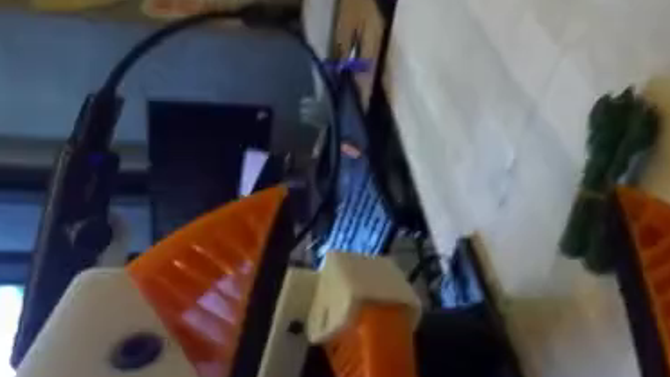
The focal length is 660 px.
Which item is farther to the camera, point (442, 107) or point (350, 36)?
point (350, 36)

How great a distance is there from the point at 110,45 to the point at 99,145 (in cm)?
314.2

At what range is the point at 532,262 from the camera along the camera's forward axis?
45.8cm

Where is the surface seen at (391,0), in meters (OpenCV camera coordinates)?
(0.135, -0.443, 1.543)

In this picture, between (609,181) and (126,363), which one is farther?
(609,181)

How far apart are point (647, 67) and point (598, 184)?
69 mm

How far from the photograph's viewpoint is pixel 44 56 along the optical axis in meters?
3.316

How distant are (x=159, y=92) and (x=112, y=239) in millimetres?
3182

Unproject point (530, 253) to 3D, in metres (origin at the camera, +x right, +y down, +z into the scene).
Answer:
(0.141, 0.047, 0.462)

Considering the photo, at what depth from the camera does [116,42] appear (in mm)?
3292

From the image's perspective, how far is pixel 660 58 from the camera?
12.69 inches

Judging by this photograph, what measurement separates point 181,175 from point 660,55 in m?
2.009

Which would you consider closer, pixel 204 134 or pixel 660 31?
pixel 660 31

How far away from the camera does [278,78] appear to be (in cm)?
339.5

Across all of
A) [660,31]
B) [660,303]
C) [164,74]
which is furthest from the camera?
[164,74]

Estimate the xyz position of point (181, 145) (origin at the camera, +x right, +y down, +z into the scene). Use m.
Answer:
(-0.470, -0.136, 2.147)

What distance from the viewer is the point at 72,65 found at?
10.980 ft

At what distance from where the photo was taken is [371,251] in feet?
3.033

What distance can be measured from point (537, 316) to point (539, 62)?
0.181m

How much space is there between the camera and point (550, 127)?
439 mm

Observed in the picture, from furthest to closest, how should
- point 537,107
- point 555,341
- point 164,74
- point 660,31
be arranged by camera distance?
point 164,74
point 537,107
point 555,341
point 660,31

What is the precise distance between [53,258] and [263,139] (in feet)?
6.031

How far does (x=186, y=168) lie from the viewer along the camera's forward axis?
2209 millimetres
